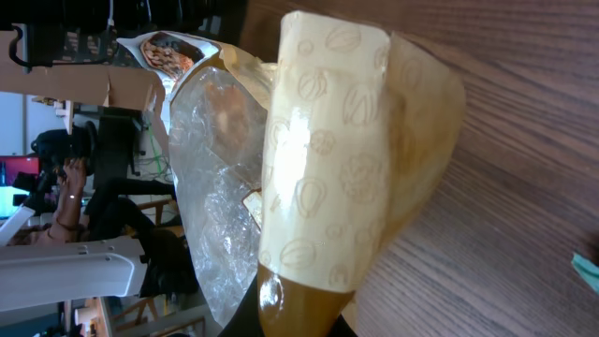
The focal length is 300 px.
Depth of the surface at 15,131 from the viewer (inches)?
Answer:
About 110.3 inches from the camera.
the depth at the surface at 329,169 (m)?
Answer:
It's about 0.066 meters away.
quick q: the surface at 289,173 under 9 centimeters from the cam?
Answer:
yes
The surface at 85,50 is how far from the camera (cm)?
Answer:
About 37.6 centimeters.
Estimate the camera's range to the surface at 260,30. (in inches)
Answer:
Looks like 18.9 inches.
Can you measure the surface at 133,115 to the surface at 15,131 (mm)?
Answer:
Looks like 1041 millimeters.
